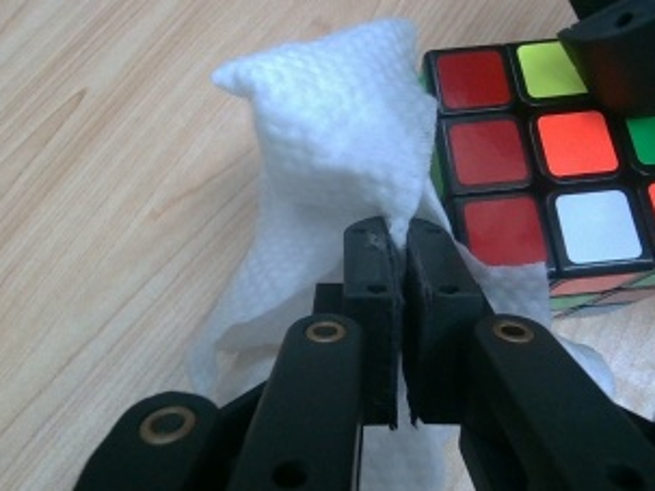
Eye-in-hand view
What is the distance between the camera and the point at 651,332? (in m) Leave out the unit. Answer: 0.13
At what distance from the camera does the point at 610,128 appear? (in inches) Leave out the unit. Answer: 4
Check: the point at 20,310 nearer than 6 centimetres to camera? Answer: no
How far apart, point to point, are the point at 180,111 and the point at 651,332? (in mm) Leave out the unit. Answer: 173
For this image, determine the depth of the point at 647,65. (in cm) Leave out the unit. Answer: 8
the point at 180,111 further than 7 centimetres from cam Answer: yes
